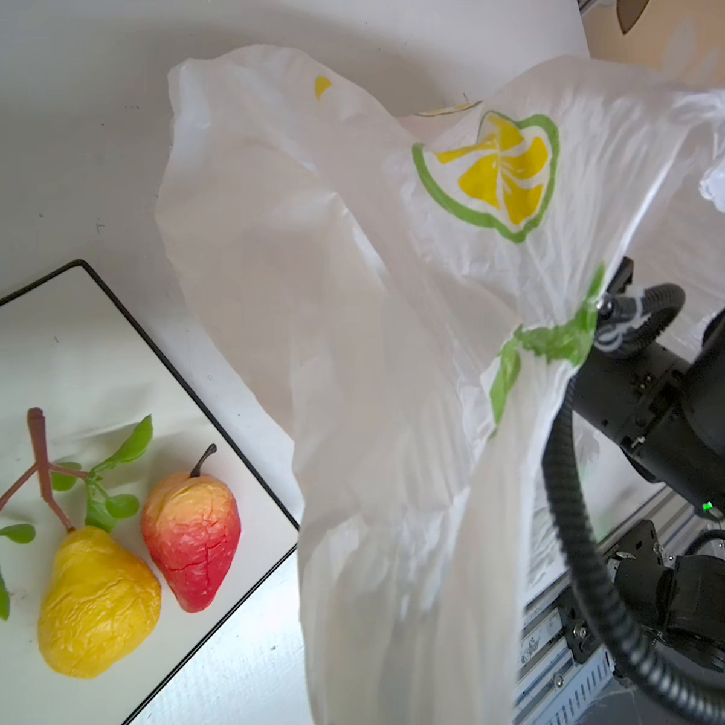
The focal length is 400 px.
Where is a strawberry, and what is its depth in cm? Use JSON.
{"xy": [193, 539], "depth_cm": 22.0}
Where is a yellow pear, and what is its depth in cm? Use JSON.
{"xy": [95, 603], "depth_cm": 19.4}
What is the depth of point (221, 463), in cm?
27.2
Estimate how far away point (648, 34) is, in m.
0.616
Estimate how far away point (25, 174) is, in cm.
24.4
